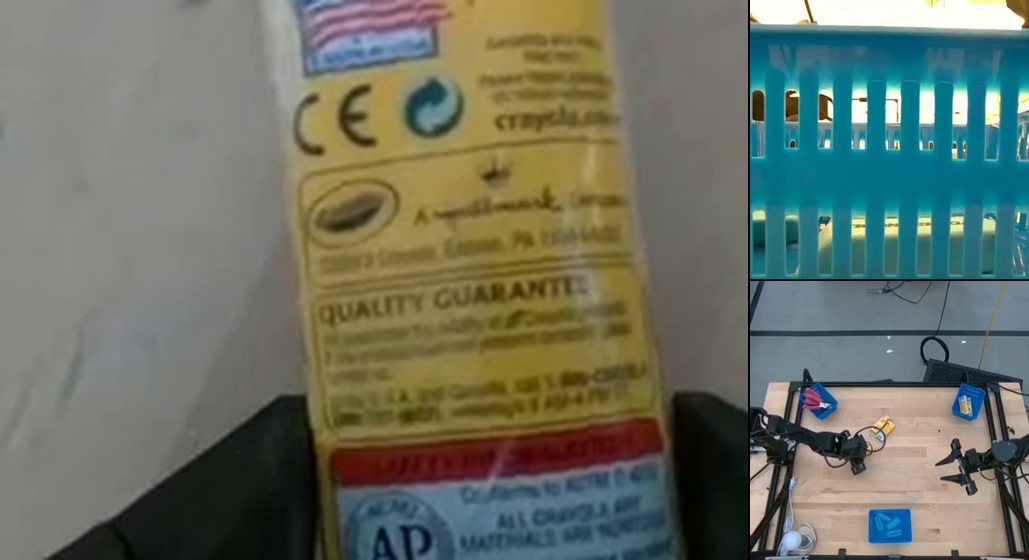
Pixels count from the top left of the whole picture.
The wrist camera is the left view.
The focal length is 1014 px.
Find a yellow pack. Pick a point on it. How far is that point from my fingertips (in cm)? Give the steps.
Where the fingertips would meet: at (492, 428), depth ≈ 11.0 cm
Yellow pack: at (448, 150), depth ≈ 8.8 cm
Ahead = object depth - fingertip depth = 8.8 - 11.0 = -2.2 cm
Right of the fingertips ≈ -0.6 cm
Down from the fingertips ≈ -2.8 cm
Straight-line distance = √(ahead² + right² + down²) = √((-2.2)² + (-0.6)² + (-2.8)²) = 3.6 cm
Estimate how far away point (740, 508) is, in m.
0.09
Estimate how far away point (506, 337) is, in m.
0.09
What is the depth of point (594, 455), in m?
0.09
